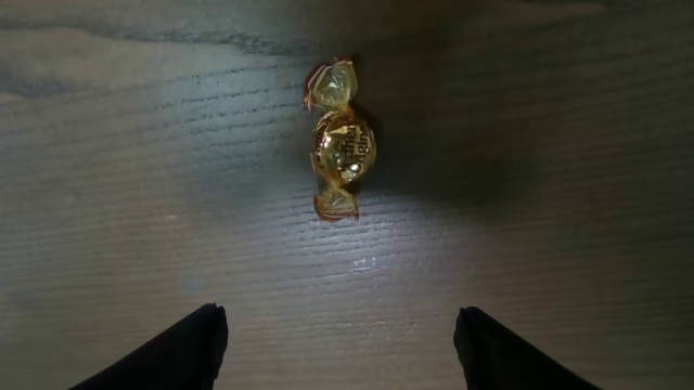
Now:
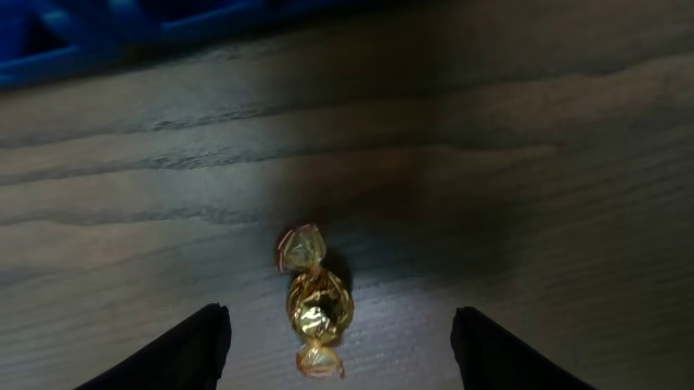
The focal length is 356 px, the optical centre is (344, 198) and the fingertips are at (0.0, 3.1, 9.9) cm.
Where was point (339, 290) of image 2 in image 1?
[365, 128]
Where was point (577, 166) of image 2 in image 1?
[621, 31]
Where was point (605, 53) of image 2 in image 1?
out of view
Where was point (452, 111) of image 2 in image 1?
out of view
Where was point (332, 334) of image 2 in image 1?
[352, 171]
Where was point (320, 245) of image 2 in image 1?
[352, 81]
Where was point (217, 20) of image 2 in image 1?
out of view
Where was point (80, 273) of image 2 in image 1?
[108, 92]
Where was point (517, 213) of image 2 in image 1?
[550, 78]
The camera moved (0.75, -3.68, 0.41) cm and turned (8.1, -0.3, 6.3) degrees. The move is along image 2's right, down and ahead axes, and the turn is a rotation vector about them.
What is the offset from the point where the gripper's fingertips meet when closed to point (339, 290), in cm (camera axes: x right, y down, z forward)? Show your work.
In image 1: (365, 128)
Lens distortion: small
Without the rotation = (365, 128) rotated by (-8.1, 0.3, -6.3) degrees = (362, 177)
Disparity in y = 177 - 290 = -113 px
Pixels from centre = 177 - 198 = -21 px
Depth = (focal length · move down - pixels from centre · move ahead) / disparity = (356 · (-3.68) - (-21) · 0.41) / (-113) = (-1310.08 - (-8.61)) / (-113) = -1301.47 / (-113) = 11.5 cm
Right of the camera = (x - centre x) · depth / focal length = (339 - 344) · 11.5 / 356 = -0.2 cm
Down from the camera = (y - centre y) · depth / focal length = (290 - 198) · 11.5 / 356 = 3.0 cm
Offset = (right, down, depth) - fingertips = (-0.2, 3.0, 11.5) - (0.0, 3.1, 9.9) = (-0.2, -0.1, 1.6) cm
Would the fingertips close on that exact spot? maybe
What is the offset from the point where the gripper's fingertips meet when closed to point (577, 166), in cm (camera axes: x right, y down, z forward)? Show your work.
In image 1: (621, 31)
Lens distortion: small
Without the rotation = (621, 31) rotated by (-8.1, 0.3, -6.3) degrees = (591, 61)
Disparity in y = 61 - 166 = -105 px
Pixels from centre = 61 - 198 = -137 px
Depth = (focal length · move down - pixels from centre · move ahead) / disparity = (356 · (-3.68) - (-137) · 0.41) / (-105) = (-1310.08 - (-56.17)) / (-105) = -1253.91 / (-105) = 11.9 cm
Right of the camera = (x - centre x) · depth / focal length = (577 - 344) · 11.9 / 356 = 7.8 cm
Down from the camera = (y - centre y) · depth / focal length = (166 - 198) · 11.9 / 356 = -1.1 cm
Offset = (right, down, depth) - fingertips = (7.8, -1.1, 11.9) - (0.0, 3.1, 9.9) = (7.8, -4.2, 2.0) cm
Would the fingertips close on that exact spot? no
